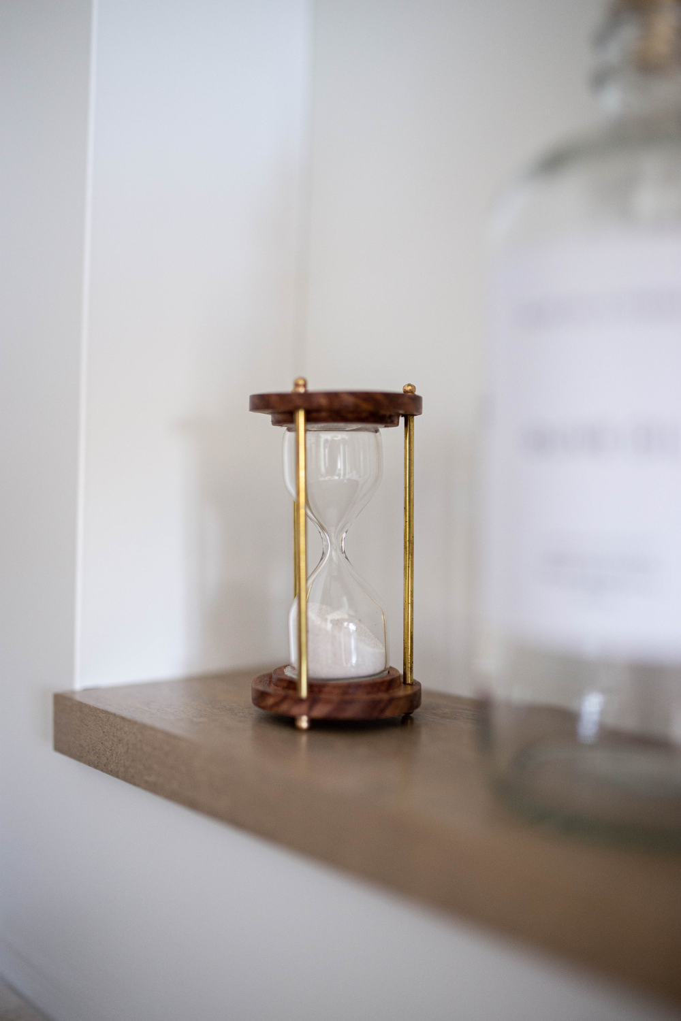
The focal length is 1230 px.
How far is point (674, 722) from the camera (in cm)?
42.7
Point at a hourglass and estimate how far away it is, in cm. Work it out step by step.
Position in the image: (336, 584)
Opposite edges: (339, 391), (342, 719)
Size in pixels = √((342 - 339)² + (719 - 391)²) = 328 px
Actual size ≈ 14.6 cm
Distance = focal length · actual size / size in pixels = 1230 · 14.6 / 328 = 54.8 cm
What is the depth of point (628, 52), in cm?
41.1
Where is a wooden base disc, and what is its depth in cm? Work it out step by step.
Position in the image: (337, 698)
Opposite edges: (251, 695), (419, 698)
Size in pixels = √((419 - 251)² + (698 - 695)²) = 168 px
Actual size ≈ 7.3 cm
Distance = focal length · actual size / size in pixels = 1230 · 7.3 / 168 = 53.4 cm
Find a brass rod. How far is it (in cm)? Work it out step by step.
Position in the image: (300, 555)
Opposite edges: (300, 408), (302, 696)
Size in pixels = √((302 - 300)² + (696 - 408)²) = 288 px
Actual size ≈ 12.4 cm
Distance = focal length · actual size / size in pixels = 1230 · 12.4 / 288 = 53.0 cm
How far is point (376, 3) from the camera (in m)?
0.668
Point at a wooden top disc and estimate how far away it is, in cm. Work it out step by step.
Position in the image: (338, 406)
Opposite edges: (248, 406), (421, 406)
Size in pixels = 421 - 248 = 173 px
Actual size ≈ 7.5 cm
Distance = focal length · actual size / size in pixels = 1230 · 7.5 / 173 = 53.3 cm
